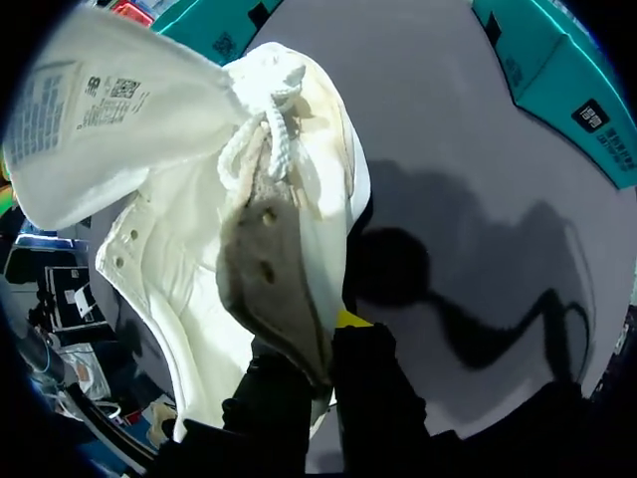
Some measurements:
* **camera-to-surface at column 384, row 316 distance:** 16.9 cm
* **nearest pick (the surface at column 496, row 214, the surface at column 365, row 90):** The surface at column 496, row 214
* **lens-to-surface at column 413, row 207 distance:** 17.0 cm
